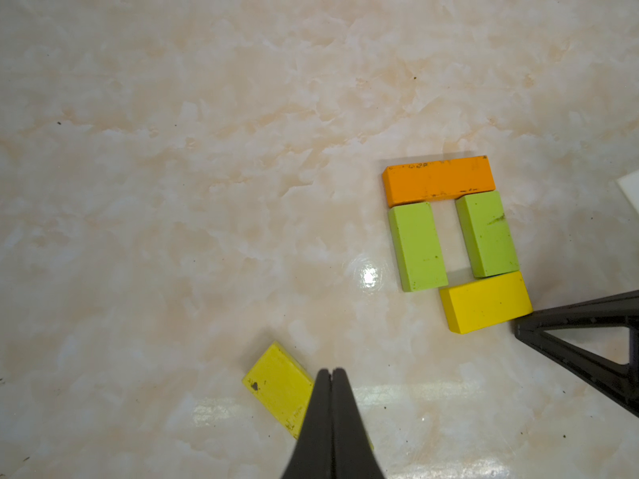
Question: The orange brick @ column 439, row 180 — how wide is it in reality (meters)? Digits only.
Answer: 0.030

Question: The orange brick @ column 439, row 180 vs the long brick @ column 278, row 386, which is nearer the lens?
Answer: long brick

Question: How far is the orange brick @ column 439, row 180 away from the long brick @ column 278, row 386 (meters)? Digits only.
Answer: 0.179

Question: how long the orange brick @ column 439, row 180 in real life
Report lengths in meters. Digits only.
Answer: 0.089

